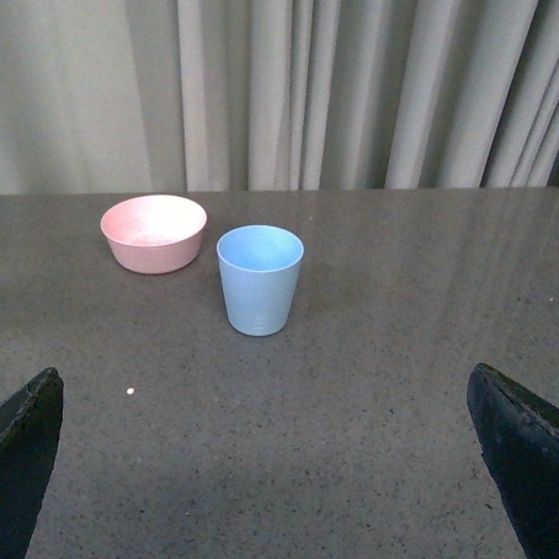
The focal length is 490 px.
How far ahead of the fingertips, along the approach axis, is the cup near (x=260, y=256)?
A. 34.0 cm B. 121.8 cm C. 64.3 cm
A.
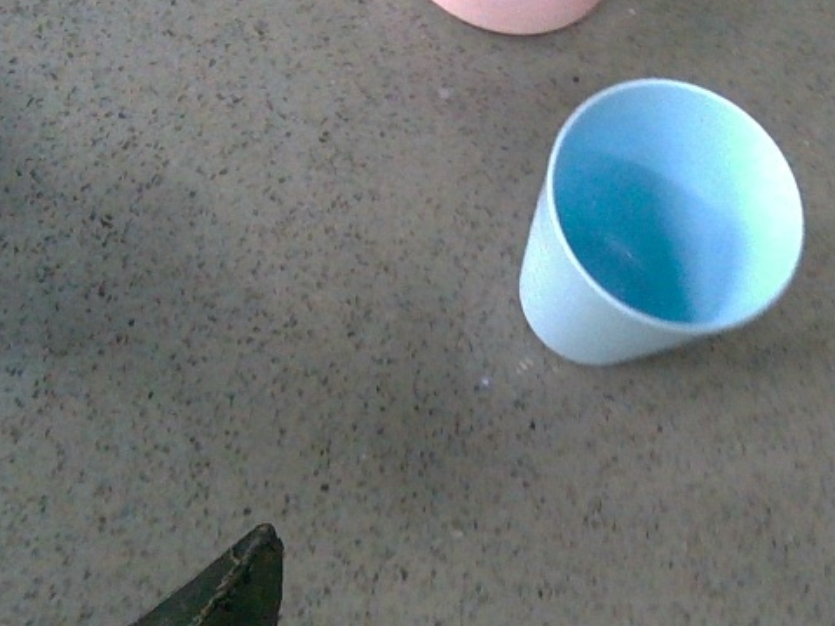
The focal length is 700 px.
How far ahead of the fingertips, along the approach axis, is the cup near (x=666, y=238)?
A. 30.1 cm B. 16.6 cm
B.
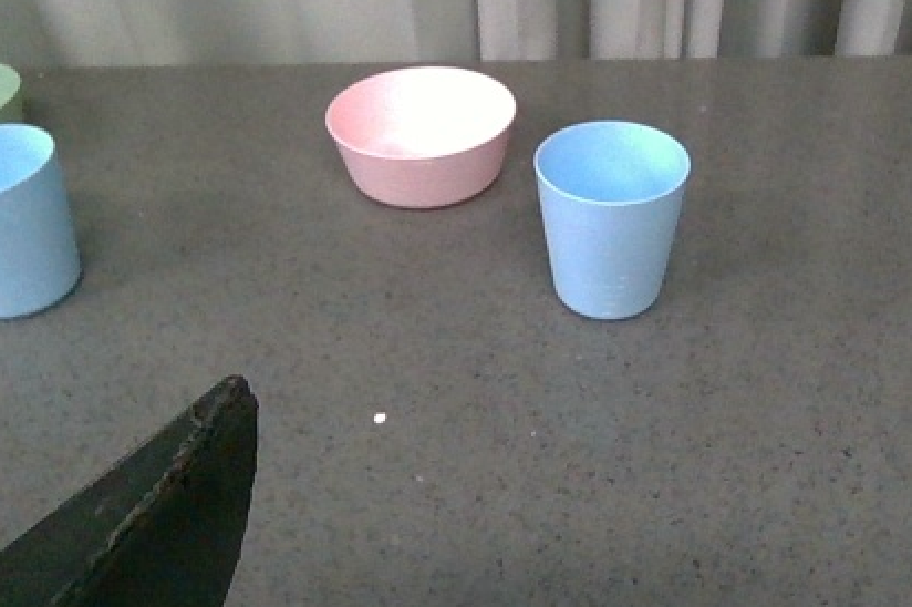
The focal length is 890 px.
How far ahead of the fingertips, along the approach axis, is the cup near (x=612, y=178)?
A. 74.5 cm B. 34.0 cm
B.
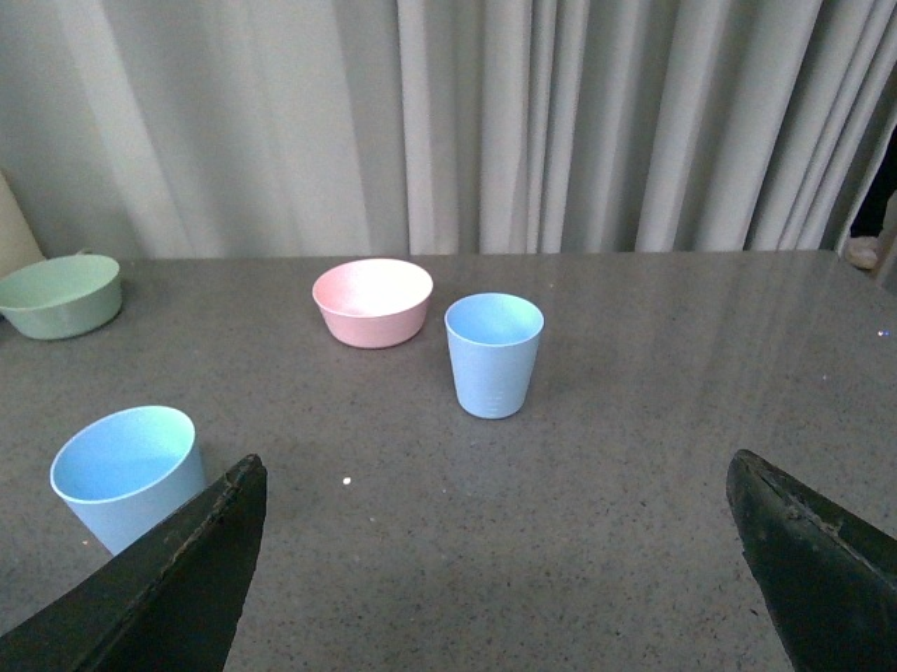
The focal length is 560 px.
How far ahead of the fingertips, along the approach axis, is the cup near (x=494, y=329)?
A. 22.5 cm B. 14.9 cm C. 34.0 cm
C.
